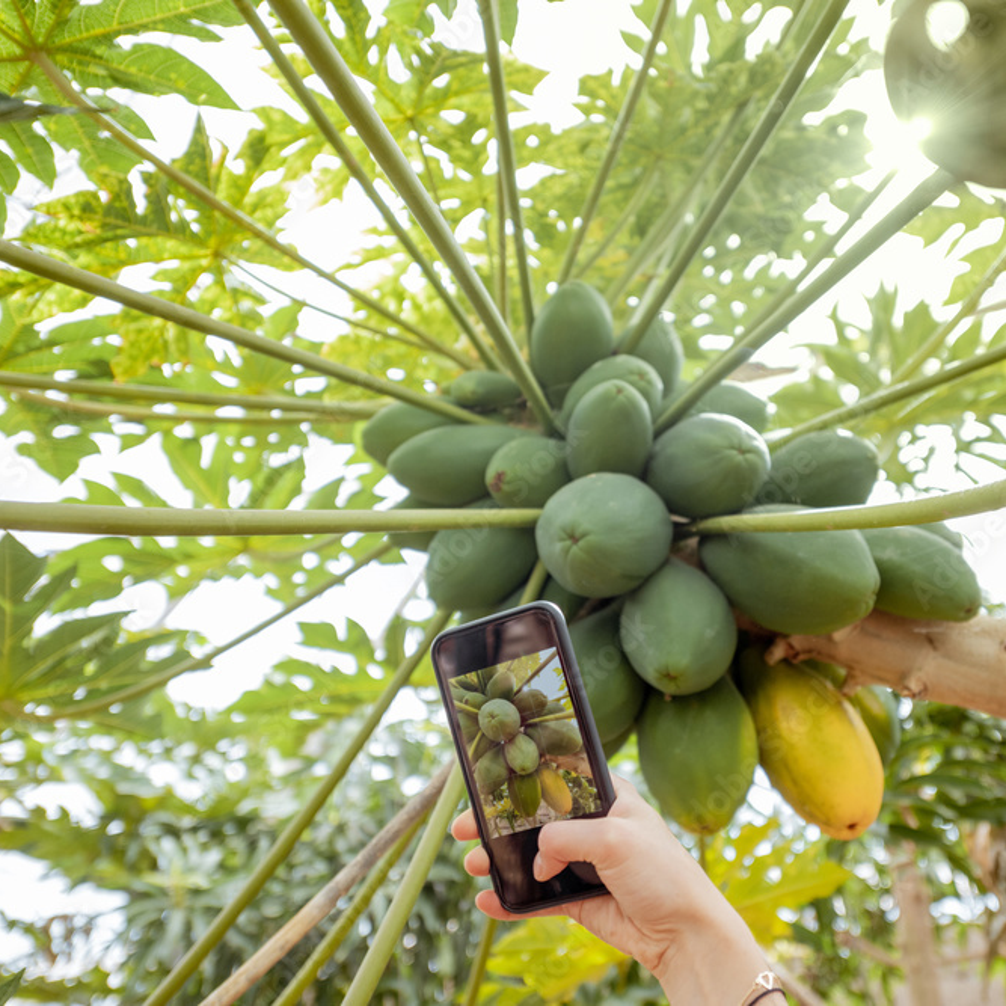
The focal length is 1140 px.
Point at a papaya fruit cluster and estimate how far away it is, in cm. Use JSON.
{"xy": [673, 576], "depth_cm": 93.8}
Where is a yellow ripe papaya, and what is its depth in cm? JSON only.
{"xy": [813, 745], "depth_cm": 96.4}
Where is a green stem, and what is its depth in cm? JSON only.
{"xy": [996, 353], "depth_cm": 96.5}
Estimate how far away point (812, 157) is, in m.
1.392
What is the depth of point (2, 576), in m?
1.043
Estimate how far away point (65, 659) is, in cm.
111.4
